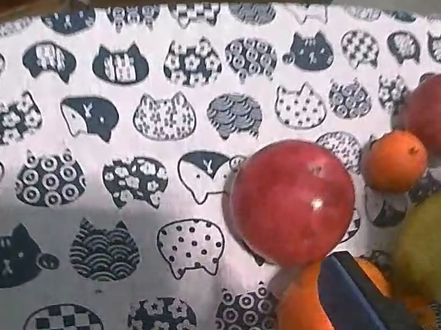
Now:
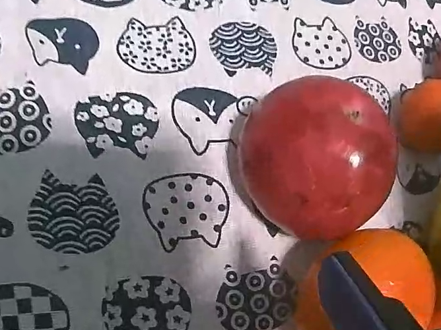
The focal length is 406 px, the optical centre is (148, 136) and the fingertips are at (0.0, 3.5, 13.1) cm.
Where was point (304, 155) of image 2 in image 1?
[281, 202]
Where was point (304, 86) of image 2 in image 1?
[279, 148]
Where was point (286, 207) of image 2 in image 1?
[268, 243]
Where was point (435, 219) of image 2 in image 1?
[400, 246]
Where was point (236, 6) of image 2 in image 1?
[228, 80]
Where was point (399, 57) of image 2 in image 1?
[369, 112]
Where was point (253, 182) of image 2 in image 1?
[242, 224]
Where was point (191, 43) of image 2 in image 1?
[192, 114]
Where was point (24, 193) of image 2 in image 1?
[67, 236]
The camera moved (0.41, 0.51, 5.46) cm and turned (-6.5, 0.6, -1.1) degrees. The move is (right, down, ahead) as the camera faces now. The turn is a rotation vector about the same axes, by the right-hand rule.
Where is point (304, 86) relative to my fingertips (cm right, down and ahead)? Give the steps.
Match in image 1: (279, 148)
Lens distortion: too large to triangulate
Depth by eye ≈ 15.8 cm
Right of the camera ≈ 6.4 cm
Down from the camera ≈ -2.1 cm
From the fingertips = (right, down, depth) - fingertips = (6.4, -2.1, 15.8) - (0.0, 3.5, 13.1) = (6.4, -5.6, 2.7) cm
If I closed now, would that point be between the fingertips? no
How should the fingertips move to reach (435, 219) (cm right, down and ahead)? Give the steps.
Match in image 1: (400, 246)
Lens distortion: too large to triangulate
Depth by eye ≈ 17.1 cm
Right of the camera ≈ 15.1 cm
Down from the camera ≈ 4.3 cm
From the fingertips = (right, down, depth) - fingertips = (15.1, 4.3, 17.1) - (0.0, 3.5, 13.1) = (15.1, 0.8, 4.0) cm
If I closed now, would that point be between the fingertips? no
